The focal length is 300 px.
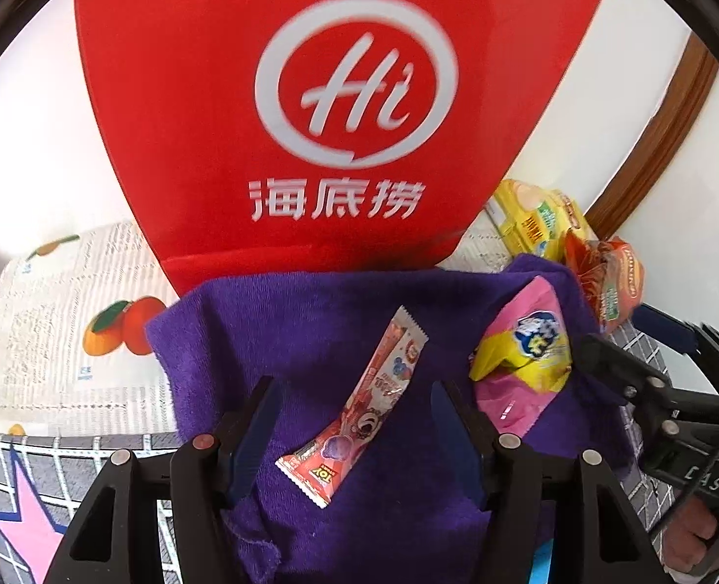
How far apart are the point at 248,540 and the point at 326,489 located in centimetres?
5.6

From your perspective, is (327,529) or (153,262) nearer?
(327,529)

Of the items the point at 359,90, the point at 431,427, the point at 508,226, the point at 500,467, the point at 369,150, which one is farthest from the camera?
the point at 508,226

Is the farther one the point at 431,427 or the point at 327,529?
the point at 431,427

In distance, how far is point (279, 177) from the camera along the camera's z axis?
135 mm

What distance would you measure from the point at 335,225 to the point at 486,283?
12.9 cm

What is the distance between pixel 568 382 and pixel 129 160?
1.143ft

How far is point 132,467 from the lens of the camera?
0.05m

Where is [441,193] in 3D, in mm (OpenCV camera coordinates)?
(49, -59, 169)

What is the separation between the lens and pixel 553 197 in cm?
29.5

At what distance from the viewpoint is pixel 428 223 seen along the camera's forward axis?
7.56 inches

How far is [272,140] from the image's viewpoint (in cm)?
11.5

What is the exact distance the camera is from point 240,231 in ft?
0.53

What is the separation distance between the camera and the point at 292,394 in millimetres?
176

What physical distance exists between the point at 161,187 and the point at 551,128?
413 mm

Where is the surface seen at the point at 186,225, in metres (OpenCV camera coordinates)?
(-0.094, -0.038, 0.143)

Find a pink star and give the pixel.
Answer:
(28, 519)

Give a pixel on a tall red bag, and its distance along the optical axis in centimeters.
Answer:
(273, 127), 10.9 centimeters

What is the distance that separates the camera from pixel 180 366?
0.14m
